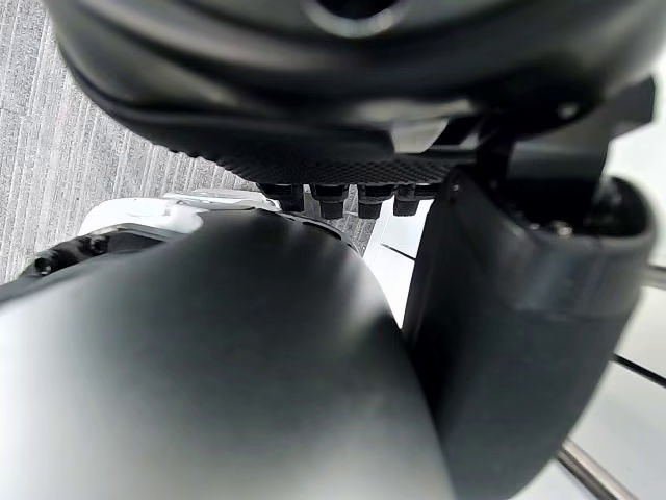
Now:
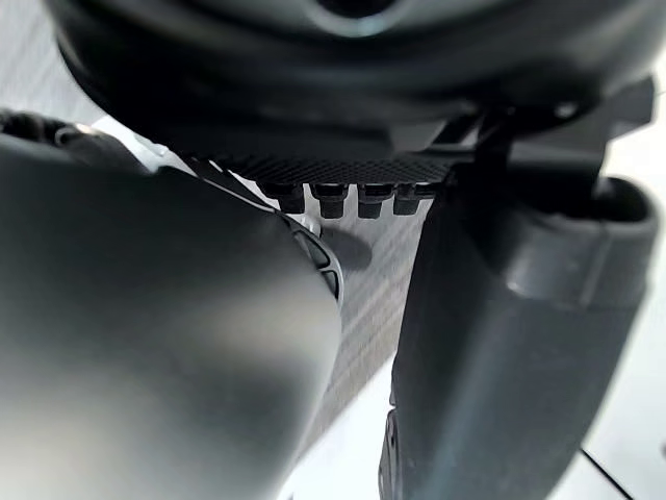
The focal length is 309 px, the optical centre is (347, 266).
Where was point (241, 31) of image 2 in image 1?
on the gripper
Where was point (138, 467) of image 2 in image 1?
out of view
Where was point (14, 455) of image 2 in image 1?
out of view
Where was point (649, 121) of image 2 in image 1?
on the gripper
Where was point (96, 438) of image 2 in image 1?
out of view
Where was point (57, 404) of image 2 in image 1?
out of view
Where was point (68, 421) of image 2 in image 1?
out of view
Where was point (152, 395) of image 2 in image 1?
out of view
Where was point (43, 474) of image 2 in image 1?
out of view
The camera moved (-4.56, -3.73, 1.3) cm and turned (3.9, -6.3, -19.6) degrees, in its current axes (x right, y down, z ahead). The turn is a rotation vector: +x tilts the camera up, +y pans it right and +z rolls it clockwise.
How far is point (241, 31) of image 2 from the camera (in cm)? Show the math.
Match in image 1: it moves with the camera, so can't triangulate
Depth ~ 4.2 cm
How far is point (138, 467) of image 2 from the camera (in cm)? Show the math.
Match in image 1: out of view, so can't triangulate
Depth ~ 7.4 cm
